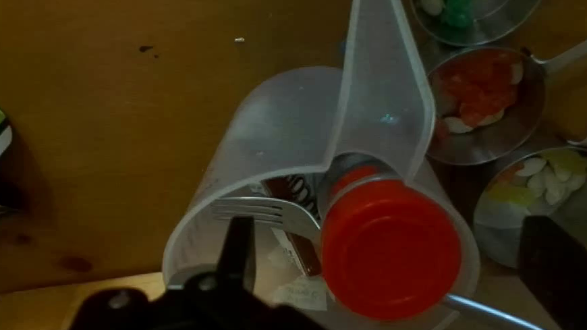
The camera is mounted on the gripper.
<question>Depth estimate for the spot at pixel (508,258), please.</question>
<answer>~323 millimetres</answer>
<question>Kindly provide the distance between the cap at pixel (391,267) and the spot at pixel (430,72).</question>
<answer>~115 millimetres</answer>
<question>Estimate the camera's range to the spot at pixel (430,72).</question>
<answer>~254 millimetres</answer>
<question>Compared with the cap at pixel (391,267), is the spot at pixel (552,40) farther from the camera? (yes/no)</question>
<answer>yes</answer>
